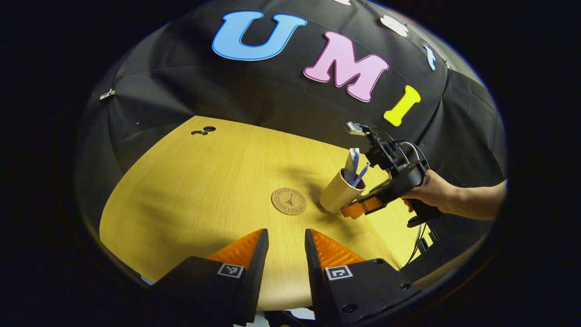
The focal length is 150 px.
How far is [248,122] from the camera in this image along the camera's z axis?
2.113 ft

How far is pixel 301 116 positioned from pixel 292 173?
0.349 metres

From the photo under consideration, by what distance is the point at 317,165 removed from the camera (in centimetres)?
53.4

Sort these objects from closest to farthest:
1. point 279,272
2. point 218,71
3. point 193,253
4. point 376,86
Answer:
point 193,253, point 279,272, point 218,71, point 376,86

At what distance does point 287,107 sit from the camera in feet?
1.948

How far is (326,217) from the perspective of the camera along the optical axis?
326 mm

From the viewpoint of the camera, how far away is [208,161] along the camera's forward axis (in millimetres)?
357

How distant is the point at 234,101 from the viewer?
1.778ft

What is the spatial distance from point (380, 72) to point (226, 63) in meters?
0.668

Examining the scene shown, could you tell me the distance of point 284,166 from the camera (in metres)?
0.458

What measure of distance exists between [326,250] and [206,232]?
0.693 ft

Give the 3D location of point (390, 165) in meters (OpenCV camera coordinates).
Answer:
(0.195, -0.004, 0.234)

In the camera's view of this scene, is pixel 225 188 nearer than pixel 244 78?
Yes

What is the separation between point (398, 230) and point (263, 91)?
2.556ft

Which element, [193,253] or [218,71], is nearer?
[193,253]

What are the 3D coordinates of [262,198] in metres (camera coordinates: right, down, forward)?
(-0.062, 0.082, 0.318)

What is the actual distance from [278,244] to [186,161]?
0.328 meters

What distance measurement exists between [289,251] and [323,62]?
2.249 feet

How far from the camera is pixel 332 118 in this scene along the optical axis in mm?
645

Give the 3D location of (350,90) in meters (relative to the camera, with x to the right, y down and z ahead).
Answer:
(0.272, -0.386, 0.526)

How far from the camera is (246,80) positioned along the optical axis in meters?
0.469

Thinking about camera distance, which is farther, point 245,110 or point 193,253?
point 245,110

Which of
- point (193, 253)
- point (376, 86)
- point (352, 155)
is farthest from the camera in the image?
point (376, 86)
